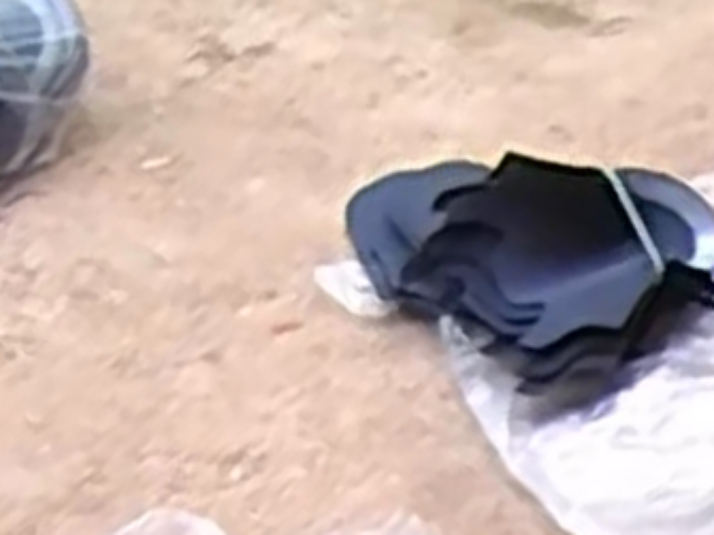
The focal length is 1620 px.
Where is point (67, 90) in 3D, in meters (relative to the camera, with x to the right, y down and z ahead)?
(-0.297, -0.181, 1.655)

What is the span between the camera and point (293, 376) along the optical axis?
1401mm

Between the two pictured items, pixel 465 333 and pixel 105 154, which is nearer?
pixel 465 333

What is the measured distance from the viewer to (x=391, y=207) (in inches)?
61.01

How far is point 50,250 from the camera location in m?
1.536

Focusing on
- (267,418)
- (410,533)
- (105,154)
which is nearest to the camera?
(410,533)

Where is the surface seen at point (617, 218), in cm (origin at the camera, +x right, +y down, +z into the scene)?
(22.7, -4.3, 144.2)

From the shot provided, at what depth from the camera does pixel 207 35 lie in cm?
184.9

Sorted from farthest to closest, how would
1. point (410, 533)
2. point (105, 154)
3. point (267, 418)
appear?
point (105, 154) > point (267, 418) > point (410, 533)

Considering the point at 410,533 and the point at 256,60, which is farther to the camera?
the point at 256,60

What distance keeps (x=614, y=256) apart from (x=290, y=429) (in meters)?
0.325

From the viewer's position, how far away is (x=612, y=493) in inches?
51.39

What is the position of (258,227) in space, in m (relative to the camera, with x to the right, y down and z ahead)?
(-0.096, -0.040, 1.589)

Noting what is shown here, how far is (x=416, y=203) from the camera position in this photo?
1538 millimetres

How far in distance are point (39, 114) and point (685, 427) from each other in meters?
0.690

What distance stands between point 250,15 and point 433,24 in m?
0.213

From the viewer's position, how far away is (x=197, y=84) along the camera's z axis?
1772 mm

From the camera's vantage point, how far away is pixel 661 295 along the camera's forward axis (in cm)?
144.5

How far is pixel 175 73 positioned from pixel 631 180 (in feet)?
1.838

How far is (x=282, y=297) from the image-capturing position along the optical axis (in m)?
1.489

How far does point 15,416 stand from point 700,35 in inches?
36.97

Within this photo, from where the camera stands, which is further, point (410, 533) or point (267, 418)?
point (267, 418)

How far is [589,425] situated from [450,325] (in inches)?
5.84
